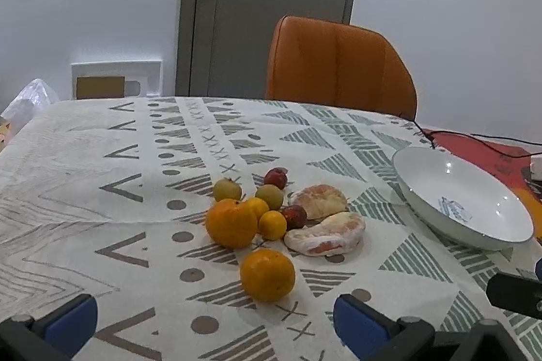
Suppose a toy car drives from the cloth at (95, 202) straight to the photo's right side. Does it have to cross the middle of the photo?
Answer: yes
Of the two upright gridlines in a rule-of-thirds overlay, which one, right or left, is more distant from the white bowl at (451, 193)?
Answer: left
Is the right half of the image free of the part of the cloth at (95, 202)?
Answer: yes
